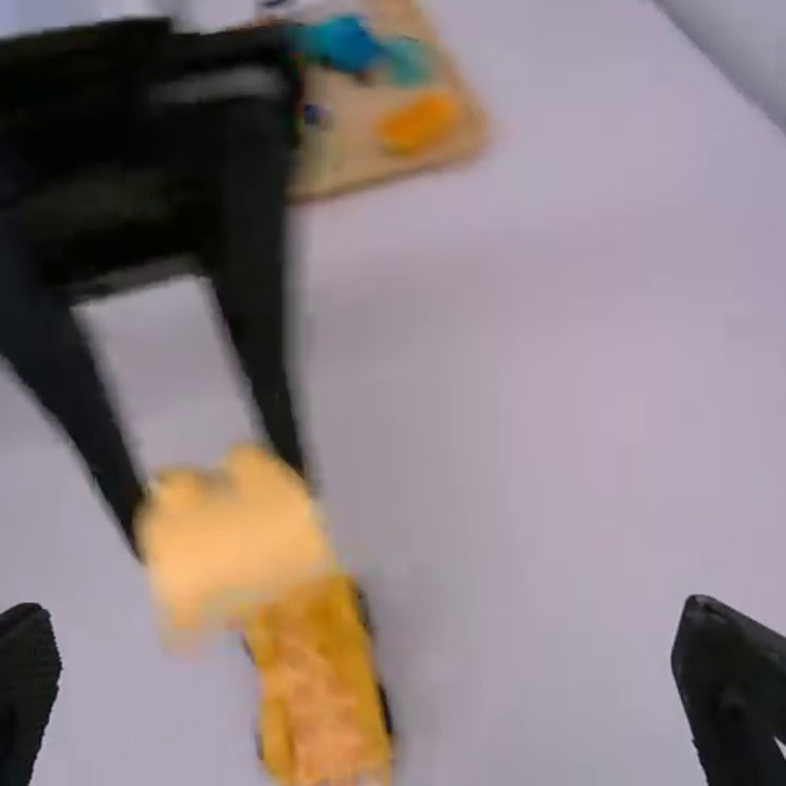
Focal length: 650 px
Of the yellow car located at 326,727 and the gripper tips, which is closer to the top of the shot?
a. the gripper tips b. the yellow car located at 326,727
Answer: a
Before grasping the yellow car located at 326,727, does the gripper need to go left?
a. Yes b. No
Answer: a
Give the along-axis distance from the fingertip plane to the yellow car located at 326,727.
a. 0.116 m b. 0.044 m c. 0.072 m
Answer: a
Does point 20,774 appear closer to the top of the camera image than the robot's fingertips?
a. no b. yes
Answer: a
